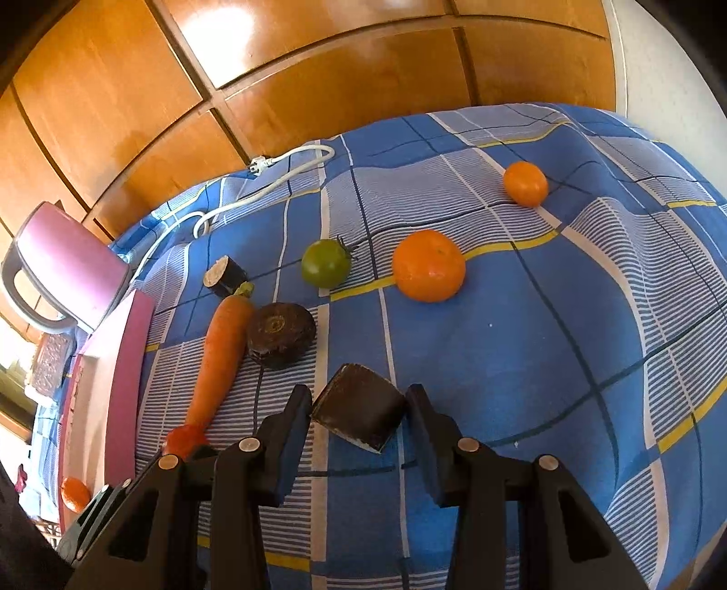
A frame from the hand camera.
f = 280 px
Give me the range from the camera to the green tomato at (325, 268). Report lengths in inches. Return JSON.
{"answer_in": 6.7}
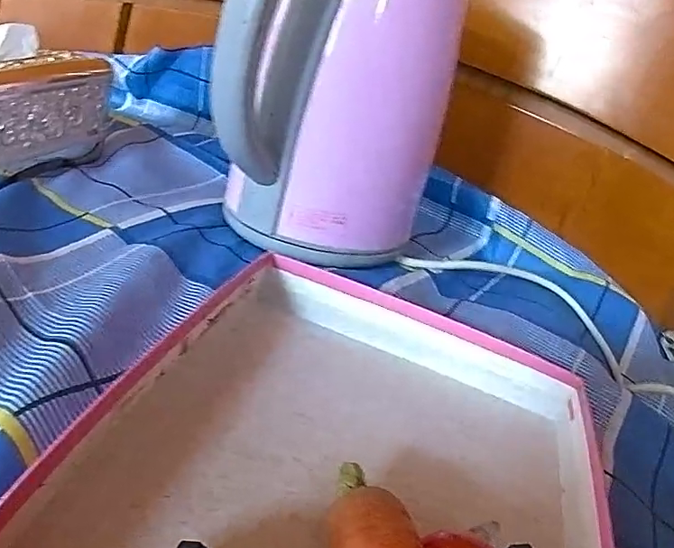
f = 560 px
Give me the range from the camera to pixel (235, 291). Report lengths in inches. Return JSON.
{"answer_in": 10.8}
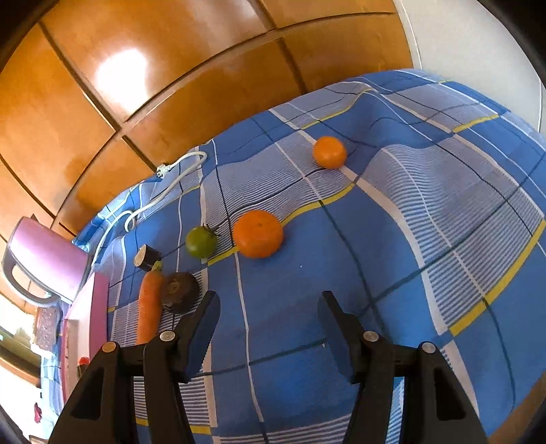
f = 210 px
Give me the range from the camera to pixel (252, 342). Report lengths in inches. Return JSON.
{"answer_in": 5.3}
